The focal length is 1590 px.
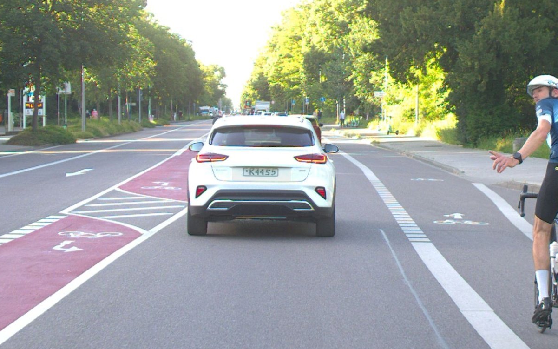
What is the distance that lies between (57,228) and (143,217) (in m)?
2.50

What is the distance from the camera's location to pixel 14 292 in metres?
13.4

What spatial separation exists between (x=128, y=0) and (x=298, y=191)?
60.1m

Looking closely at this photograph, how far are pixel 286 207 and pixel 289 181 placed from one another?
30 centimetres

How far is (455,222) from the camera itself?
23759 millimetres

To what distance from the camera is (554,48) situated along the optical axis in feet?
197

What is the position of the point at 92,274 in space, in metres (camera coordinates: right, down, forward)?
(-1.75, 0.93, 14.93)

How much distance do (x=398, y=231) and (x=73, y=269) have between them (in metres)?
6.99

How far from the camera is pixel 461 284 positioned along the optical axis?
569 inches

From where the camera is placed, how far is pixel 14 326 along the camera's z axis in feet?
37.3

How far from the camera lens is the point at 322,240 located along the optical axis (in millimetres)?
19545

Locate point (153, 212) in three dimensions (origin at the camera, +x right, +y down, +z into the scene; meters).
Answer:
(-1.93, 0.57, 24.41)

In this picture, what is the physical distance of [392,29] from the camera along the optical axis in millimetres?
67717

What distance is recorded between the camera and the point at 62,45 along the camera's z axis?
75508 mm

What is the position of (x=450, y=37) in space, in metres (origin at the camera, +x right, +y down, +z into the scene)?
(6.53, -5.15, 60.40)

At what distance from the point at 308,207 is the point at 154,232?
2.84 meters

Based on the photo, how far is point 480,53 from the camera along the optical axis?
195ft
